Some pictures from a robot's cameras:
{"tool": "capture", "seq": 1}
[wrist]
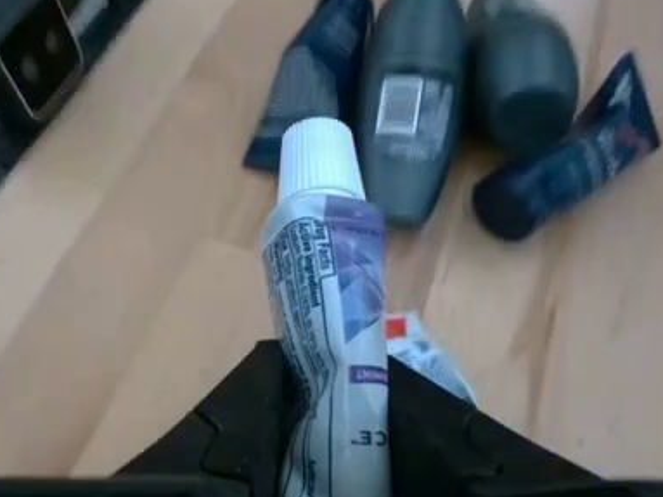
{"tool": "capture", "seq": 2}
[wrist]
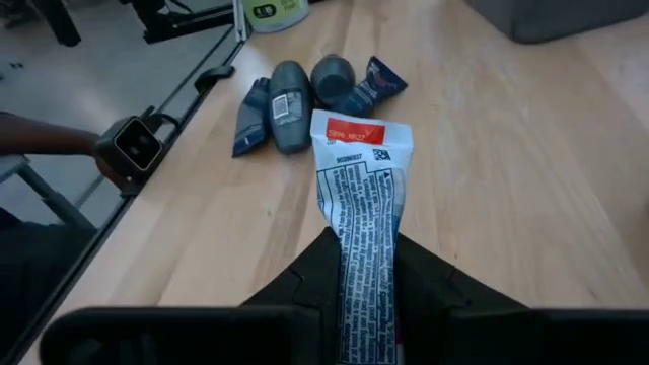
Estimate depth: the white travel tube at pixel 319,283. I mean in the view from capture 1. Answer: ~8.6 centimeters
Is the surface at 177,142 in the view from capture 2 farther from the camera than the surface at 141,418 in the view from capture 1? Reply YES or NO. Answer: YES
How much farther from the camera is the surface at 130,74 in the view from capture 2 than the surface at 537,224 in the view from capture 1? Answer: 286.6 centimeters
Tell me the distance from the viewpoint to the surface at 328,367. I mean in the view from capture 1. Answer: ~8.1 centimeters
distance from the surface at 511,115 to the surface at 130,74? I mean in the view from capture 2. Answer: ~359.9 centimeters
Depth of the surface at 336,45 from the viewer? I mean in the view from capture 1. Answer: ~25.7 centimeters
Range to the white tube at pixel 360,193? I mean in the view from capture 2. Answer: ~9.3 centimeters
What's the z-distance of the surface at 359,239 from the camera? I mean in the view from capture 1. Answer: ~9.0 centimeters
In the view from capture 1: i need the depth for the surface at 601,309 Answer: ~23.2 centimeters
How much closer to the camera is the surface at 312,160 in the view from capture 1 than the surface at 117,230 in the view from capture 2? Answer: 18.9 centimeters
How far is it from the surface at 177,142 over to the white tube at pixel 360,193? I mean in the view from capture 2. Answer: ~33.6 centimeters
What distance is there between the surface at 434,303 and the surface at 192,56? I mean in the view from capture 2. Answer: ~345.6 centimeters
